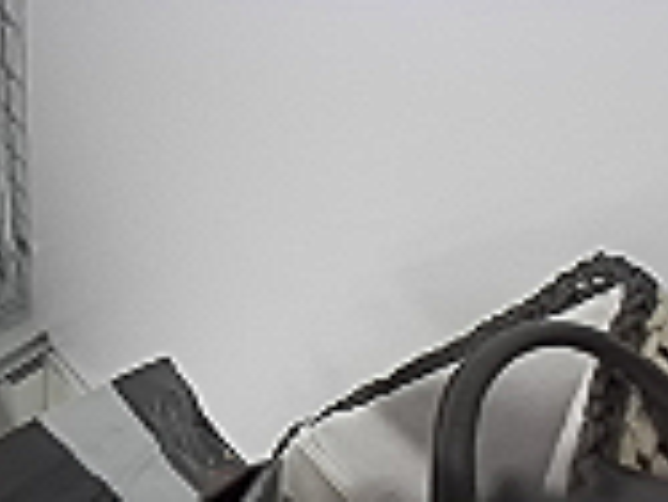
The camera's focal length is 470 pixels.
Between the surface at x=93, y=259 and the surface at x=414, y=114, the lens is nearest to the surface at x=414, y=114.
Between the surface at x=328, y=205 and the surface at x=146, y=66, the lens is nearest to the surface at x=328, y=205.
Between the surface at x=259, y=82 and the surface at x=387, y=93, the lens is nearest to the surface at x=387, y=93.
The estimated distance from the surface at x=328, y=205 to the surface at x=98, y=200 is 0.453 m.
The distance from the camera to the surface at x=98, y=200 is 0.708 m.
